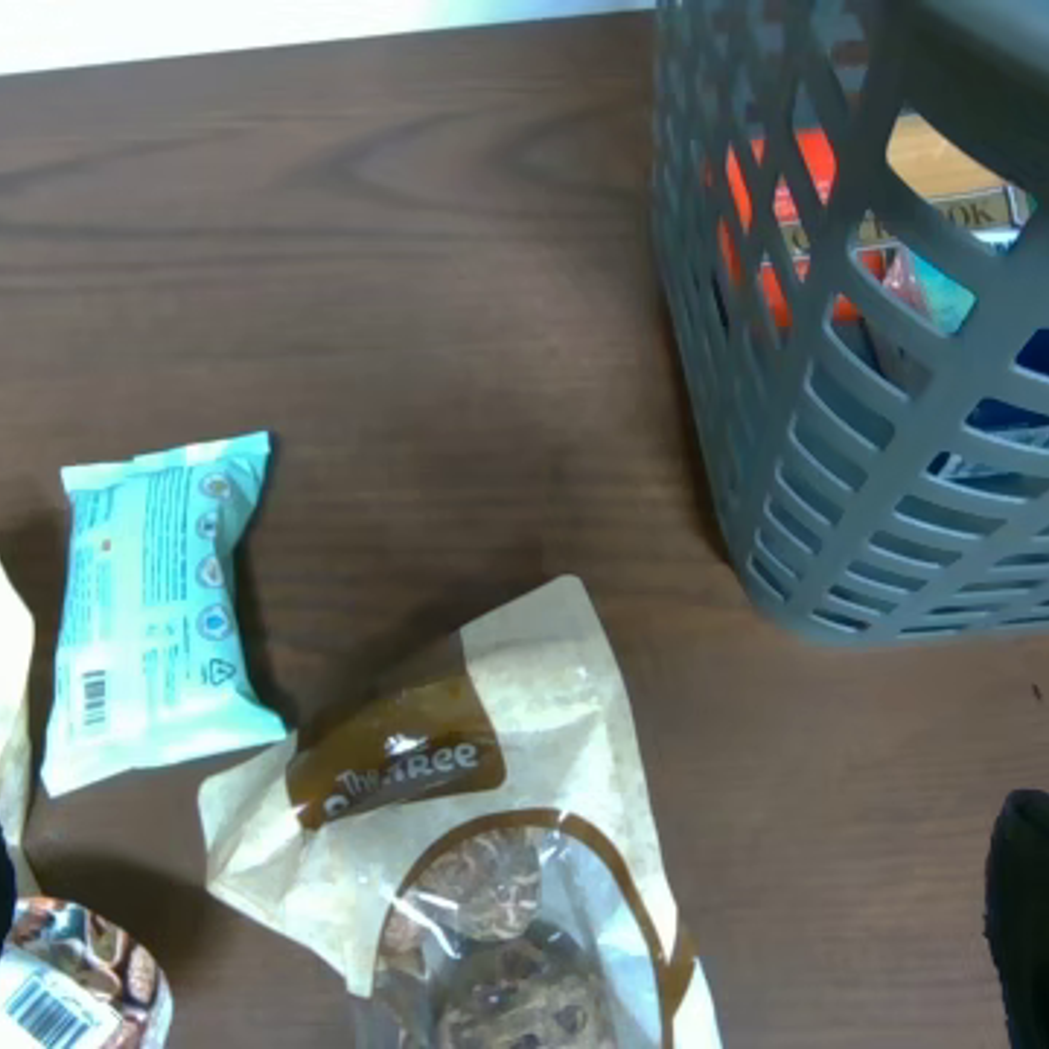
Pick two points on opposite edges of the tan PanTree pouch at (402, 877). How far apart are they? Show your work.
Physical size ≈ 12.6 cm
Edge pixels: (255, 918), (648, 809)
Apparent size = √((648 − 255)² + (918 − 809)²) = 408 px
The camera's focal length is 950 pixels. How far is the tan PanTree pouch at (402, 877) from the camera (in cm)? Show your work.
Distance from the camera = focal length × physical size / apparent size = 950 × 12.6 / 408 = 29.3 cm
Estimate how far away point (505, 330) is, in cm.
42.2
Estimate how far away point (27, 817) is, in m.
0.335
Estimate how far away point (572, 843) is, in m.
0.288
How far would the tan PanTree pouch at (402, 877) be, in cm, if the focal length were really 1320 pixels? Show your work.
Distance from the camera = focal length × physical size / apparent size = 1320 × 12.6 / 408 = 40.8 cm
